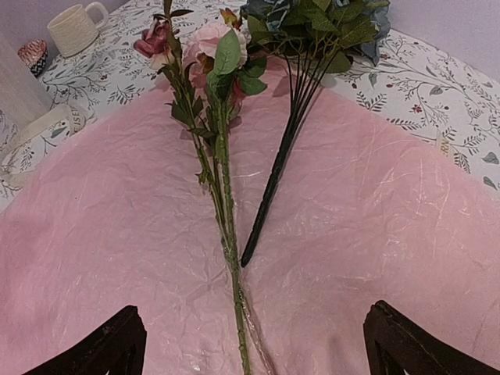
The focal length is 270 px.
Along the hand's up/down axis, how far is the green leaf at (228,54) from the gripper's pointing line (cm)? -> 10.4 up
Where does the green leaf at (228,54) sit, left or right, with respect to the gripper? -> left
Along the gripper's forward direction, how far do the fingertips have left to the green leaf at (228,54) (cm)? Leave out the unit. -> 23.2
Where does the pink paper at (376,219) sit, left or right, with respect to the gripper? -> right
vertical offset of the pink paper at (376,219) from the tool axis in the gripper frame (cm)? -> 3.1 down
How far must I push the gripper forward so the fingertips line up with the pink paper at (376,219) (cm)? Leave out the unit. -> 12.0
